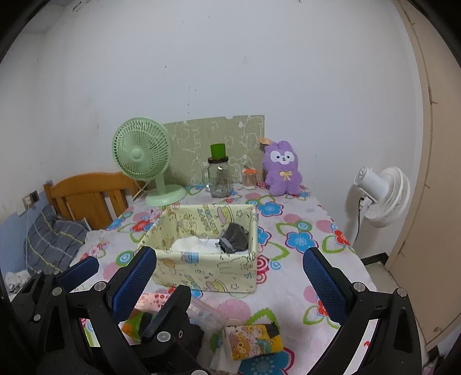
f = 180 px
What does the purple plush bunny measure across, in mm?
126 mm

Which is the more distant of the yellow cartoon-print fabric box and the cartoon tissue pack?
The yellow cartoon-print fabric box

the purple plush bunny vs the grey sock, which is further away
The purple plush bunny

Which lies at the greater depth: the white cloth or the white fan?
The white fan

